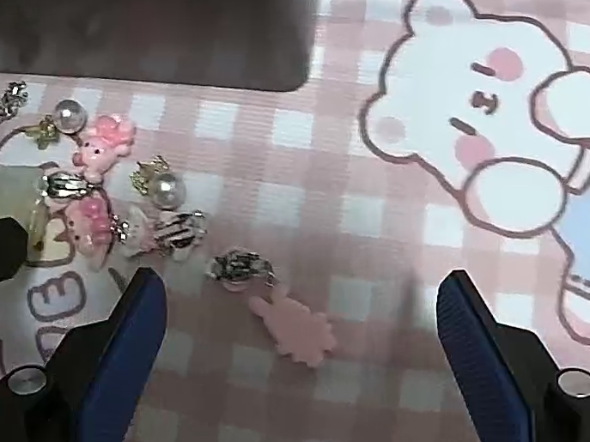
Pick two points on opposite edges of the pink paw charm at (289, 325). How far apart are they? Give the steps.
Physical span ≈ 2.6 cm
Edges: (252, 297), (327, 353)
Span in the image = √((327 − 252)² + (353 − 297)²) = 94 px
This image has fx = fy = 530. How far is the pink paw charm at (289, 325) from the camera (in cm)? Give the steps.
Depth = focal length × physical span / span in the image = 530 × 2.6 / 94 = 14.7 cm
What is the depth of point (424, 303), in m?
0.143
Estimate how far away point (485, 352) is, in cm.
8.8
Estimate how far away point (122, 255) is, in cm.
15.3
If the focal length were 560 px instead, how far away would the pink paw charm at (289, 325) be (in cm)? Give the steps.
Depth = focal length × physical span / span in the image = 560 × 2.6 / 94 = 15.5 cm
